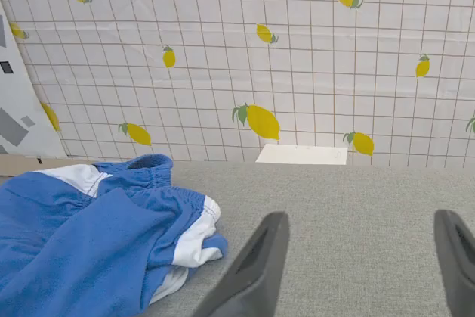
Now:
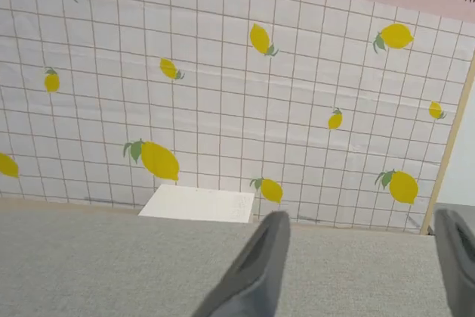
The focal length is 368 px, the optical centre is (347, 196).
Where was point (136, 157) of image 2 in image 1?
[243, 120]
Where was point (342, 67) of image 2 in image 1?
[428, 10]
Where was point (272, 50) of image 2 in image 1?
[357, 2]
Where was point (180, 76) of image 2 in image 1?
[274, 39]
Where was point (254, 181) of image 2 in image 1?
[346, 136]
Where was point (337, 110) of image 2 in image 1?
[424, 57]
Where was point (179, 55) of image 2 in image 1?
[272, 19]
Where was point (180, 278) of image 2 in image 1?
[300, 206]
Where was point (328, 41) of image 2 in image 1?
out of view
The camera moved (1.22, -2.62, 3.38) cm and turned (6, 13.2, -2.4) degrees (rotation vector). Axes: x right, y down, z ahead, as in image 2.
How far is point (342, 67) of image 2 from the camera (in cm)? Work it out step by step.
In image 1: (428, 10)
Lens distortion: small
Without the rotation = (428, 10) rotated by (-6, -13.2, 2.4) degrees = (347, 62)
Parallax in x = 347 − 342 = 5 px, too small to triangulate
Estimated depth ≈ 80.5 cm
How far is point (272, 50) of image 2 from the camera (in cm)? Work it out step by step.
In image 1: (357, 2)
Lens distortion: small
Without the rotation = (357, 2) rotated by (-6, -13.2, 2.4) degrees = (280, 45)
Parallax in x = 280 − 272 = 8 px, too small to triangulate
Estimated depth ≈ 76.9 cm
